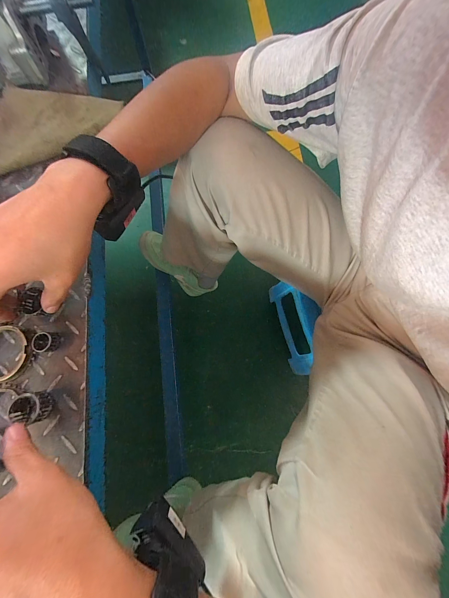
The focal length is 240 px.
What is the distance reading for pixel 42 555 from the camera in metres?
0.148

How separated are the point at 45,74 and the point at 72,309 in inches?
13.81

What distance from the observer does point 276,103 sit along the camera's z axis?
251 mm

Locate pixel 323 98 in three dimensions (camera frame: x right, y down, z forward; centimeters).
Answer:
(9.8, -19.9, 22.6)

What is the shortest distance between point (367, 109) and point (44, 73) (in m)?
0.434

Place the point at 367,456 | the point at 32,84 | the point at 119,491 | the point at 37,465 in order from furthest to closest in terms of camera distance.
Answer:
the point at 119,491
the point at 32,84
the point at 367,456
the point at 37,465

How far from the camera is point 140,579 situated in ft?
0.534

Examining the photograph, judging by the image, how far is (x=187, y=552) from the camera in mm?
211

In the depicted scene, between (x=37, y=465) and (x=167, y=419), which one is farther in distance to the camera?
(x=167, y=419)

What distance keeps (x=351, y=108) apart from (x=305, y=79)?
0.054 metres

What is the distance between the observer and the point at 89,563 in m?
0.153

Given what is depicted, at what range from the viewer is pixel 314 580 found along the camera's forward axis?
19.4 cm

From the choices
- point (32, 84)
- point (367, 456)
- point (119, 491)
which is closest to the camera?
point (367, 456)

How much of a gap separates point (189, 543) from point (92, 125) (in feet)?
1.583

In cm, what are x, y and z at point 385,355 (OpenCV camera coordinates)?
(26.1, 9.1, 38.6)

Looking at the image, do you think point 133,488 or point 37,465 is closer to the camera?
point 37,465

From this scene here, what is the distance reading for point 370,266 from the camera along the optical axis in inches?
12.20

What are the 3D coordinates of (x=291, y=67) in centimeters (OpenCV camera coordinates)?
(6.7, -23.4, 22.9)

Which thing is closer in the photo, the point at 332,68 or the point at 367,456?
the point at 332,68

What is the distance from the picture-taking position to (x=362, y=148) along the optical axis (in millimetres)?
251

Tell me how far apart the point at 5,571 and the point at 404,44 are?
441 millimetres

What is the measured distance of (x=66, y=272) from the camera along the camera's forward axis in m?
0.218

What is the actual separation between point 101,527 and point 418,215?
1.213ft
